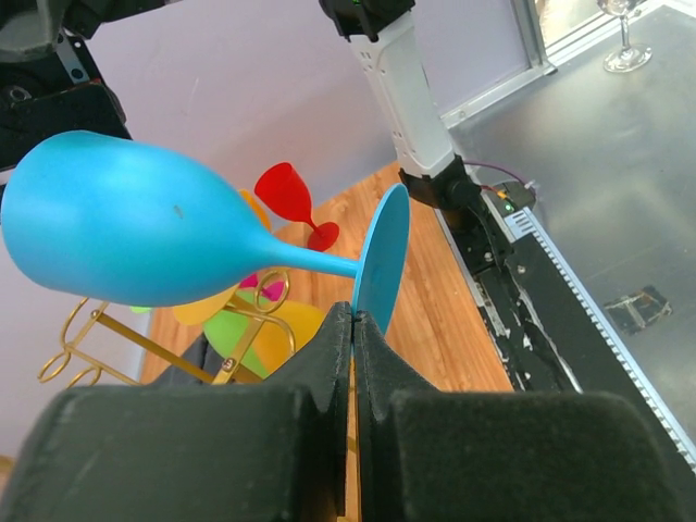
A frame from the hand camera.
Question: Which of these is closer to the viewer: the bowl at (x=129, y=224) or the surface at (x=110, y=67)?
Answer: bowl at (x=129, y=224)

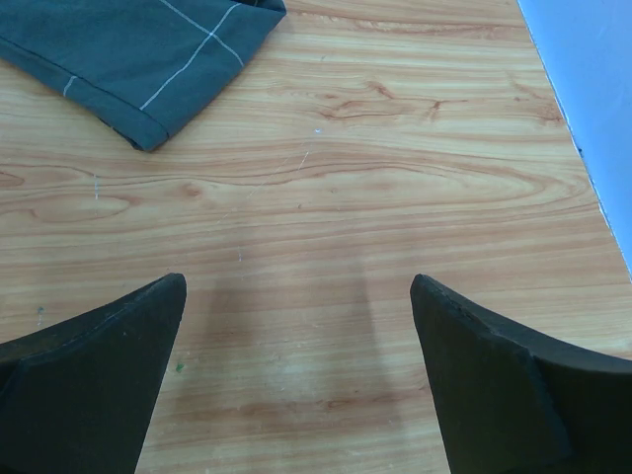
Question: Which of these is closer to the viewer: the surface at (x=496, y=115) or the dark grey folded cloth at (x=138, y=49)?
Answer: dark grey folded cloth at (x=138, y=49)

